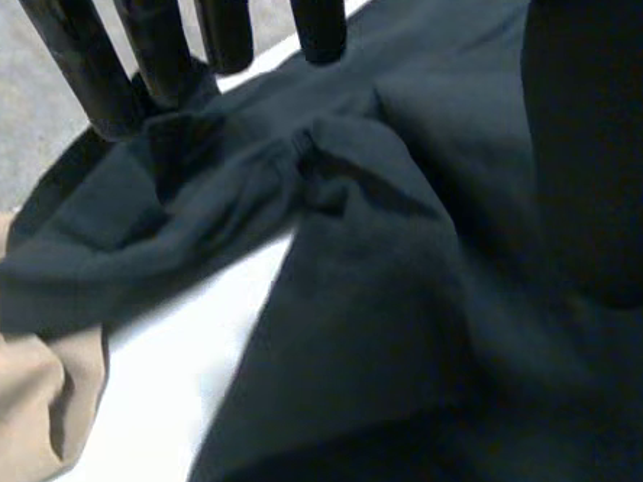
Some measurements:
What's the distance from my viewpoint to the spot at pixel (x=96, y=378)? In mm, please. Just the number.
243
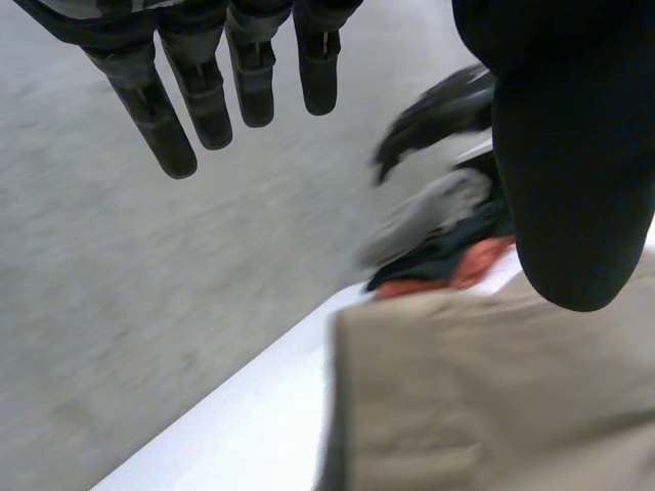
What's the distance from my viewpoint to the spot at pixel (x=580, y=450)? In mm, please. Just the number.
263
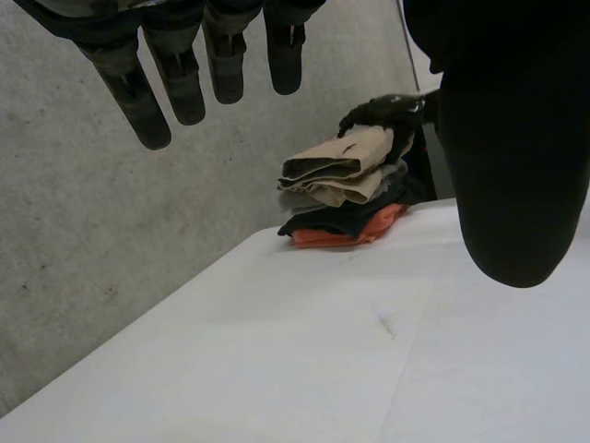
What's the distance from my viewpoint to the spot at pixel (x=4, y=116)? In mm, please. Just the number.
564
